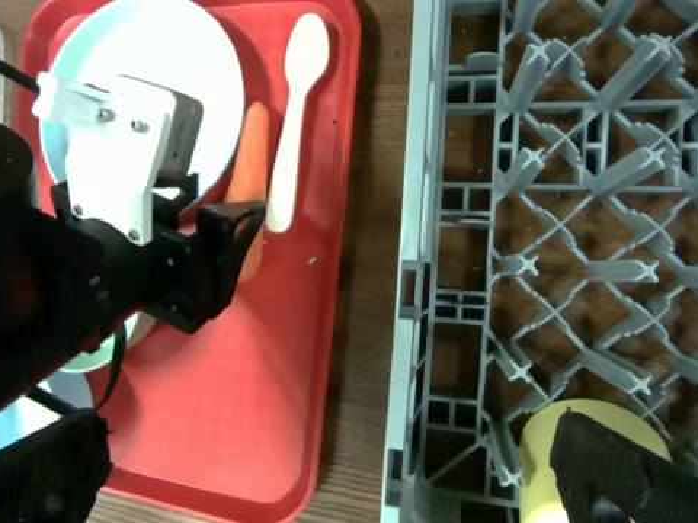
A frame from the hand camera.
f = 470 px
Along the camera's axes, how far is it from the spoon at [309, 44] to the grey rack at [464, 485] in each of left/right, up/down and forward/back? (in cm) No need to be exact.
Right: 10 cm; down: 30 cm; back: 3 cm
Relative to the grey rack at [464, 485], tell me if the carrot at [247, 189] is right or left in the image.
Left
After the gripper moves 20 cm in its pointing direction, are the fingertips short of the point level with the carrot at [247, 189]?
Yes
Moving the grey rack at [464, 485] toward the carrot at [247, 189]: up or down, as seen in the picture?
Up
